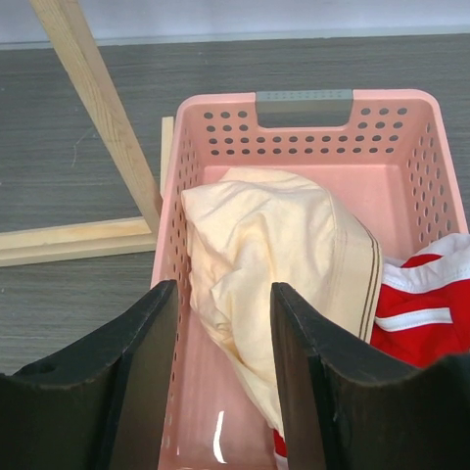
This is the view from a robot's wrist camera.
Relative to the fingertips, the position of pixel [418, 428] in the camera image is lower.
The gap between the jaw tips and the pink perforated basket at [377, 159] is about 30 cm.
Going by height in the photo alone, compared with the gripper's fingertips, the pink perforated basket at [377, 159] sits higher.
